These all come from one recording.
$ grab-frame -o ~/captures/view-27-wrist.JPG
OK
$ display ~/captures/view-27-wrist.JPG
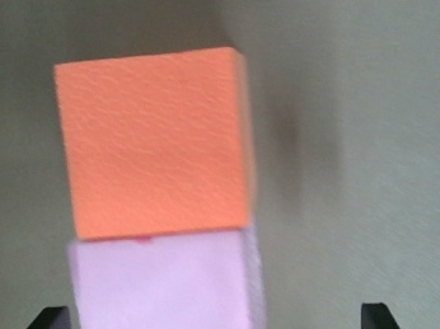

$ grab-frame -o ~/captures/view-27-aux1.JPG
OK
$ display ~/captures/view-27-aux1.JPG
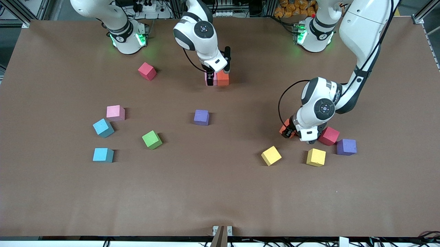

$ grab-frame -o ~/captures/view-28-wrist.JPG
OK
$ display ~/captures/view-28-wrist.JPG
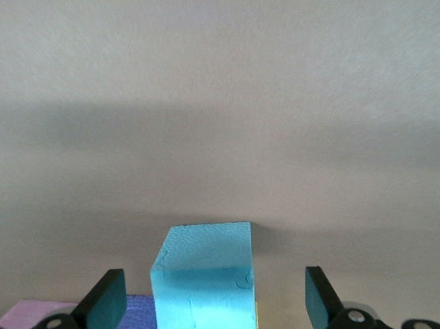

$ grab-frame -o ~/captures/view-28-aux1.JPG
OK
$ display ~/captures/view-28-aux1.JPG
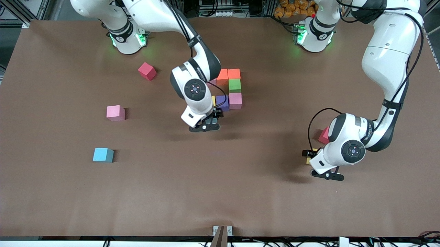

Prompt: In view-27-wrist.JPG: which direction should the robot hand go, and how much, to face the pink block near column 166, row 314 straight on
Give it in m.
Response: 0.018m left; 0.004m down

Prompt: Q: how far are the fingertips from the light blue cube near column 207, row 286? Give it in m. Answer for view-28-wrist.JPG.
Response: 0.014m

